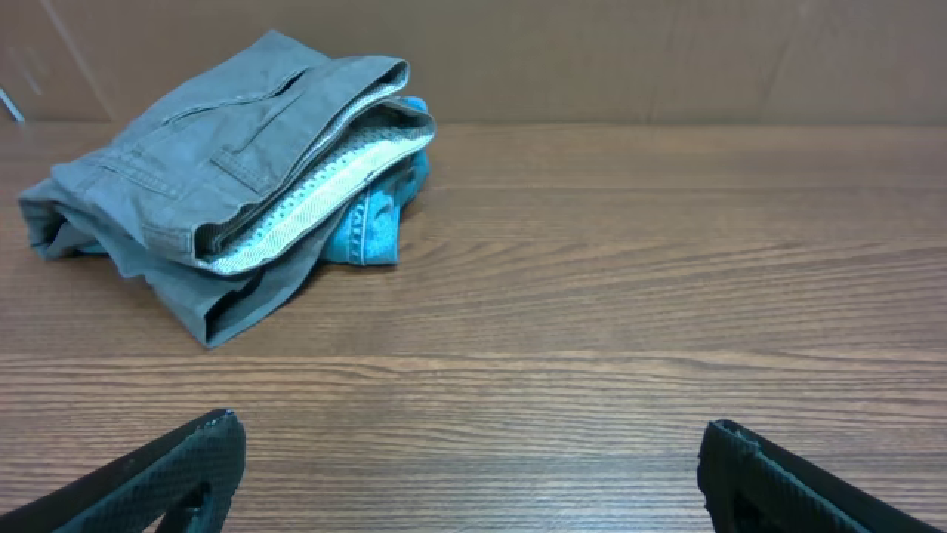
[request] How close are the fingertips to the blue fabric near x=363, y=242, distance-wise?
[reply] approx. 28.0 centimeters
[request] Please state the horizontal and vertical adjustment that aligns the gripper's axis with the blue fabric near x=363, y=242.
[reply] left by 8.3 centimeters, down by 6.8 centimeters
